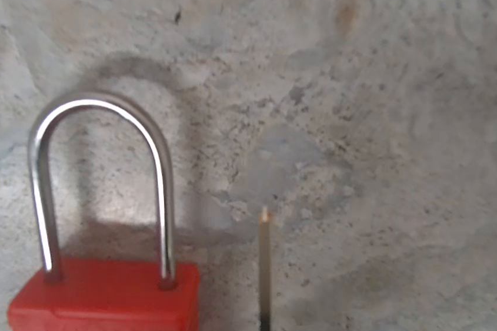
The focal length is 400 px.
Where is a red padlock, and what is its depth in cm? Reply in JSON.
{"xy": [102, 318], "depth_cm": 8.5}
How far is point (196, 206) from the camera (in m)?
0.098
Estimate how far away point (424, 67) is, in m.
0.086
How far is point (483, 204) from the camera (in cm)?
9.7
